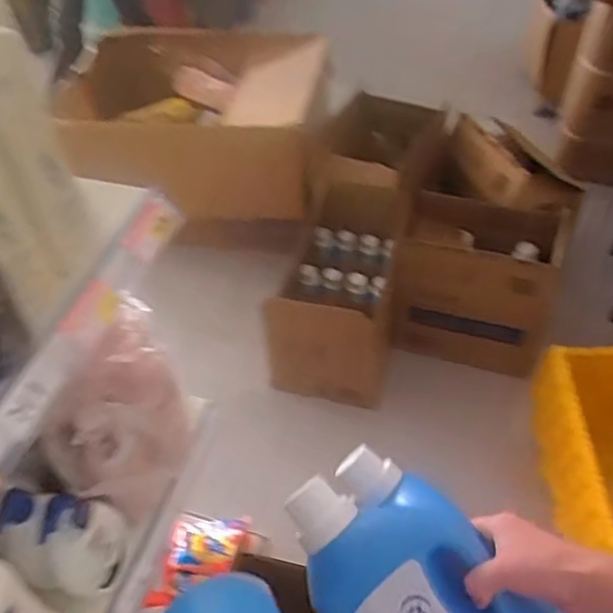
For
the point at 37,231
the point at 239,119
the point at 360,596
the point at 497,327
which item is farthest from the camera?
the point at 239,119

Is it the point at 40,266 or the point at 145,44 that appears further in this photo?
the point at 145,44

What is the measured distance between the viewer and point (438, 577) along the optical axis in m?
0.508

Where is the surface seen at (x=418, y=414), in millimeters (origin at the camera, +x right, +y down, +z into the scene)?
(340, 328, 1933)

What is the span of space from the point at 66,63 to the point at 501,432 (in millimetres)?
1942

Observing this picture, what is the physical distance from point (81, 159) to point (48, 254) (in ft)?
4.600

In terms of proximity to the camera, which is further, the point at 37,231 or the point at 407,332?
the point at 407,332

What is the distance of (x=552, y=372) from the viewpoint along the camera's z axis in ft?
4.910

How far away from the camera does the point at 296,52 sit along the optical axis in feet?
7.600

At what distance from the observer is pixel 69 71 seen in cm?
230.8

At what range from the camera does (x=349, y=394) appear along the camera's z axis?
68.99 inches

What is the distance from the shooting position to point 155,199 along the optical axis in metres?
0.718

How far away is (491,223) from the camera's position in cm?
183.2

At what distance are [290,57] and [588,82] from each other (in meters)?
1.029

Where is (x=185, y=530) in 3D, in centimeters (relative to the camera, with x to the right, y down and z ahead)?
(-26.6, 49.0, 139.5)

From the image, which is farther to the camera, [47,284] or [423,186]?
[423,186]

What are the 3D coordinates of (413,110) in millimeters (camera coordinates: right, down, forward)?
(362, -664, 2156)

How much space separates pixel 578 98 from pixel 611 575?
6.783ft

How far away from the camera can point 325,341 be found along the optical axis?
5.288 feet

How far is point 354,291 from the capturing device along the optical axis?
1833 mm

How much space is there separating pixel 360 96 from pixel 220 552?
146.4cm

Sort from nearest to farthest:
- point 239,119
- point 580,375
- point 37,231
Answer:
point 37,231
point 580,375
point 239,119
